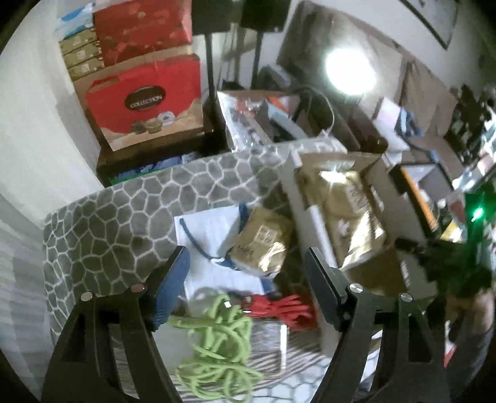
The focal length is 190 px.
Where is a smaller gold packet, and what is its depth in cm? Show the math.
Position in the image: (263, 242)
Edge pixels: (240, 232), (286, 254)
Size in pixels = sqrt((286 - 240)**2 + (254 - 232)**2) = 51 px
Actual size ~ 5.7 cm
Distance from the camera = focal length * actual size / size in pixels = 190 * 5.7 / 51 = 21.2 cm
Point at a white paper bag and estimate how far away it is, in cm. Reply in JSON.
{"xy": [213, 236], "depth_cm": 23.0}
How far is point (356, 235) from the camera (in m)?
0.177
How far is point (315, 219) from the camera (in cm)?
18.4
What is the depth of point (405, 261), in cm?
22.1
